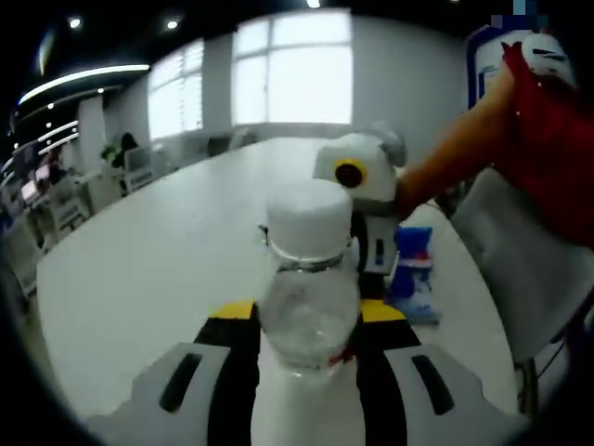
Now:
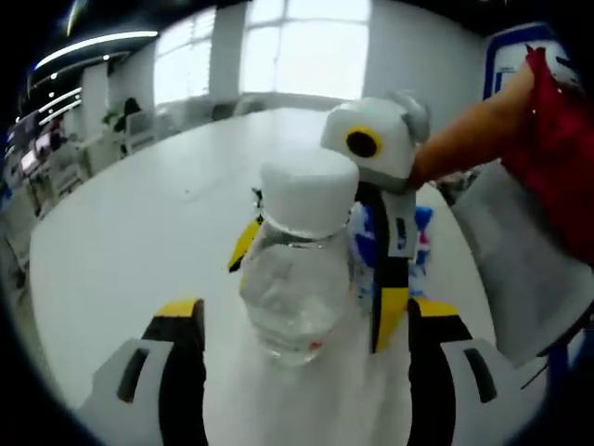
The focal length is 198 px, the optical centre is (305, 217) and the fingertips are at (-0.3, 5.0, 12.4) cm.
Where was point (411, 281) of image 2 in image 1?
[417, 297]
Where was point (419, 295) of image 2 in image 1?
[426, 309]
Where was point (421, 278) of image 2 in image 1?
[427, 293]
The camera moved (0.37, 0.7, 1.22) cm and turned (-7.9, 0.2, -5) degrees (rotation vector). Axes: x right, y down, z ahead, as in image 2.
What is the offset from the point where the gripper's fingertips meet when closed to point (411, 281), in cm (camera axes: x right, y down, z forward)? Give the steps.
In image 1: (417, 297)
Lens distortion: too large to triangulate
Depth by eye ≈ 22.6 cm
Right of the camera ≈ 14.2 cm
Down from the camera ≈ 8.4 cm
From the fingertips = (right, down, depth) − fingertips = (14.2, 8.4, 22.6) − (-0.3, 5.0, 12.4) = (14.5, 3.4, 10.2) cm
Between the fingers? no
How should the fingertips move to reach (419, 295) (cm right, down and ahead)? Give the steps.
In image 1: (426, 309)
Lens distortion: too large to triangulate
Depth by eye ≈ 20.3 cm
Right of the camera ≈ 14.4 cm
Down from the camera ≈ 9.7 cm
From the fingertips = (right, down, depth) − fingertips = (14.4, 9.7, 20.3) − (-0.3, 5.0, 12.4) = (14.7, 4.7, 7.9) cm
Between the fingers? no
